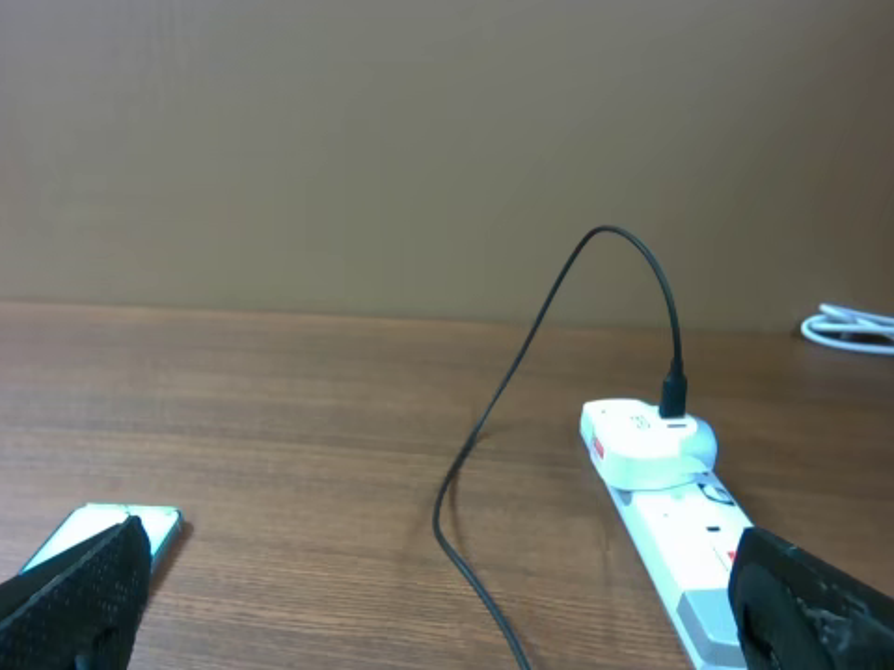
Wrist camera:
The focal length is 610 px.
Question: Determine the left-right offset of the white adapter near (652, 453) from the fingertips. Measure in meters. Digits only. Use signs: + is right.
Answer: 0.121

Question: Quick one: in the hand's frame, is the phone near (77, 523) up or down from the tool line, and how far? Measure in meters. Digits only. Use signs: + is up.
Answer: -0.176

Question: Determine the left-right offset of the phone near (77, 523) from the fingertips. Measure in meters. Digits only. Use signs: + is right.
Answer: -0.214

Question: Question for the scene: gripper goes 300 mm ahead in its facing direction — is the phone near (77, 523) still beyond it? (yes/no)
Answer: no

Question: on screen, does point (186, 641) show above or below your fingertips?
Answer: below

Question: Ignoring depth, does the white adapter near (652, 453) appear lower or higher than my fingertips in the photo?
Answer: higher

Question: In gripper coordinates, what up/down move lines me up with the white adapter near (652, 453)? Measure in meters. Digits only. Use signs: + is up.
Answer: -0.137

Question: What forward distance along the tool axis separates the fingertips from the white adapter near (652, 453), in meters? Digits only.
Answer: 0.217

